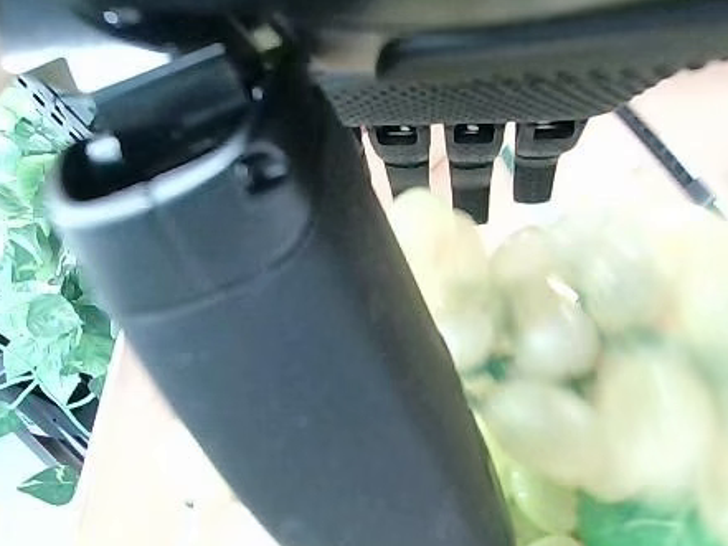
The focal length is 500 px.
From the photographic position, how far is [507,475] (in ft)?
0.350

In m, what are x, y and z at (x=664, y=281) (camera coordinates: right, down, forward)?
(0.063, 0.002, 0.099)

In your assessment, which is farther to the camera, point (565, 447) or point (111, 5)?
point (565, 447)

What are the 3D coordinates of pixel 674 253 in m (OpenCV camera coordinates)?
(0.067, -0.004, 0.101)

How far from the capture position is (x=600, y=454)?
97mm

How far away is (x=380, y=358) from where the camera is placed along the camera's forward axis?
5.9 centimetres

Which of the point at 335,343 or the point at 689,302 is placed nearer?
the point at 335,343

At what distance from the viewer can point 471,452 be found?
72 mm

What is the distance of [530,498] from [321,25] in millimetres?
101

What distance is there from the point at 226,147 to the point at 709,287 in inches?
3.85

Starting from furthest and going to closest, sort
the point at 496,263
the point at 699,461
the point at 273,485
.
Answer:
the point at 496,263
the point at 699,461
the point at 273,485

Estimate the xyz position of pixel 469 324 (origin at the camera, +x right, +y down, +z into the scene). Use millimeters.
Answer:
(26, 12, 118)

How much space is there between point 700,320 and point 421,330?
0.068 metres

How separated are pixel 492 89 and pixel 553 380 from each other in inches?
2.56

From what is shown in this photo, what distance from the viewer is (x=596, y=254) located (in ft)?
0.351

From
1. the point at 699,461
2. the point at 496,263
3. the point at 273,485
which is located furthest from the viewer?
the point at 496,263

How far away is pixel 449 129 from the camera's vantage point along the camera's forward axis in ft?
0.372

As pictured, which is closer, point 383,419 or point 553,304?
point 383,419

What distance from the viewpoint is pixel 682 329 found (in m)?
0.096

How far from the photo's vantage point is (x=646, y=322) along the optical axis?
98 millimetres

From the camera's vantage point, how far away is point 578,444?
0.098m

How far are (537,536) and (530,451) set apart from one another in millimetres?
20
